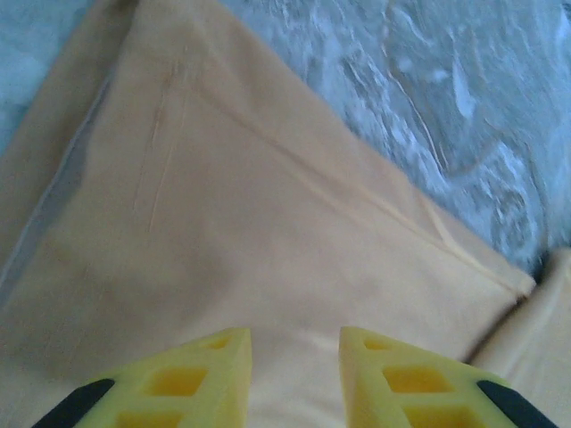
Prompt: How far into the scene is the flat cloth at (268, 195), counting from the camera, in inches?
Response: 4.5 inches.

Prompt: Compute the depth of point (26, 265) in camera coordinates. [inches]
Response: 3.2 inches.

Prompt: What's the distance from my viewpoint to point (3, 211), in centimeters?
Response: 7.8 centimeters.

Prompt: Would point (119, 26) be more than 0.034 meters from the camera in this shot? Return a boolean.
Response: True

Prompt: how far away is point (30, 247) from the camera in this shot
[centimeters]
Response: 8.1 centimeters.

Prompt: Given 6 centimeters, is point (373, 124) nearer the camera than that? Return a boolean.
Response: False

